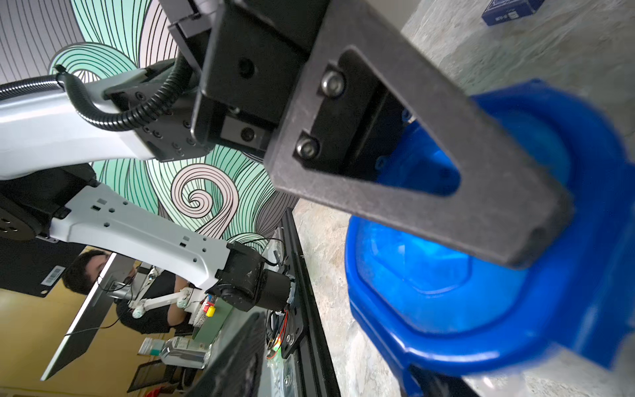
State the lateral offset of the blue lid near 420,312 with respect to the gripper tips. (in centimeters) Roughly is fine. right 3 centimeters
